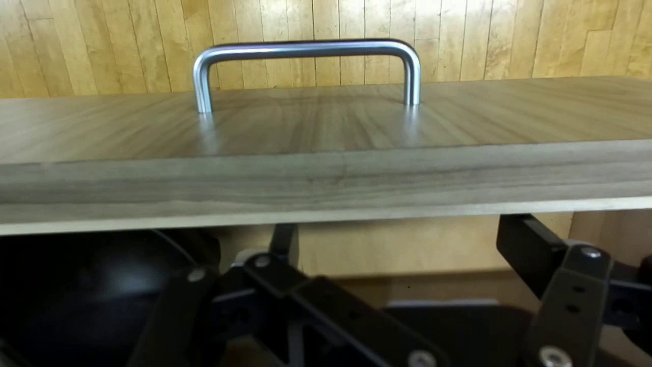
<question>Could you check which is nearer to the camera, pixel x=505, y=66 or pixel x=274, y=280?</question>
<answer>Pixel x=274, y=280 is nearer the lens.</answer>
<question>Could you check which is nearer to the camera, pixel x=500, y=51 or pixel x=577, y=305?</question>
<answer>Pixel x=577, y=305 is nearer the lens.</answer>
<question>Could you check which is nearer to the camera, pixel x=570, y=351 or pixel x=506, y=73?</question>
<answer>Pixel x=570, y=351 is nearer the lens.</answer>
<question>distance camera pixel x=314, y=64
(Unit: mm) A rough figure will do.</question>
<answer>Maybe 868 millimeters.</answer>
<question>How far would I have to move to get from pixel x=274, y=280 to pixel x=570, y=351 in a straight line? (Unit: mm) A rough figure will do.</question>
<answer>Around 69 millimeters, point to point.</answer>
